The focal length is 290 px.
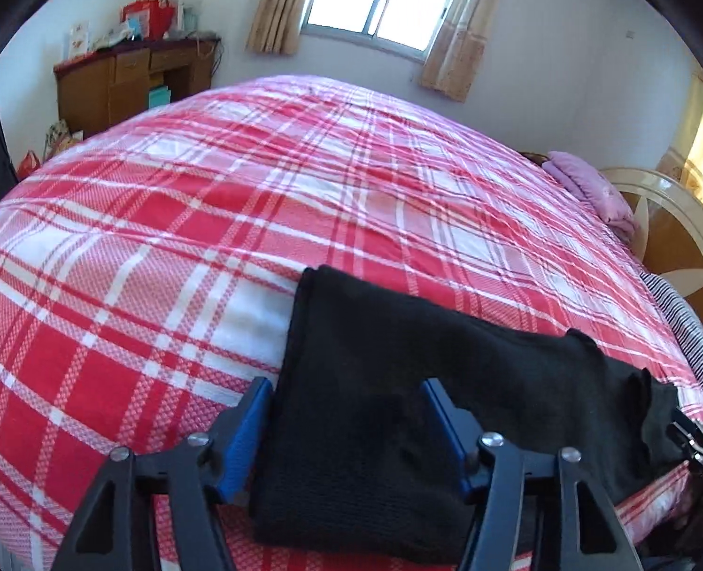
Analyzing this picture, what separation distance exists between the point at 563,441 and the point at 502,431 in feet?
0.218

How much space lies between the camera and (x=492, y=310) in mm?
206

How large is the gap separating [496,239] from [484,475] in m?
0.299

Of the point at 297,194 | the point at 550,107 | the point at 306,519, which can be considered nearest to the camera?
the point at 306,519

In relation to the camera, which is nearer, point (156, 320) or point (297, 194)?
point (156, 320)

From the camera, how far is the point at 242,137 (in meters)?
0.285

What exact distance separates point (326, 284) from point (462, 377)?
3.33 inches

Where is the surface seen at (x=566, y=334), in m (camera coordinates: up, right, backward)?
(-0.041, 0.201, -0.211)

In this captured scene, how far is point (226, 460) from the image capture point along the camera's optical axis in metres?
0.061

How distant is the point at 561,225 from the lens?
49.9 cm

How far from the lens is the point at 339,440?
0.319 feet

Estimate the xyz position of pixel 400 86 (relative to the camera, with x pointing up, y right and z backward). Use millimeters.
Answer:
(1466, 361, -1722)

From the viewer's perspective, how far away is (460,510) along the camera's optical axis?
0.087 metres

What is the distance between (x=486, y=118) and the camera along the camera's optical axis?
69.74 inches

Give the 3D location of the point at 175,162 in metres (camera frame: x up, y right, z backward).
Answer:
(0.112, -0.153, -0.203)

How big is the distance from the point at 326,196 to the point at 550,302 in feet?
0.814

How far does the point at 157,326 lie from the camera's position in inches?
4.28

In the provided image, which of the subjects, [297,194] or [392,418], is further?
[297,194]

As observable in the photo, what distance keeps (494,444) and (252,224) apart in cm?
18.2

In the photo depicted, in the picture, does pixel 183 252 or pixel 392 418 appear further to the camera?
pixel 183 252

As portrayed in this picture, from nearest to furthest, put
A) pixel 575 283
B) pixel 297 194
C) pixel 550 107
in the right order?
1. pixel 297 194
2. pixel 575 283
3. pixel 550 107

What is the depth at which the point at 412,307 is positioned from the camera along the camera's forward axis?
14.8 cm

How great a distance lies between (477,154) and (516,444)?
29.55 inches
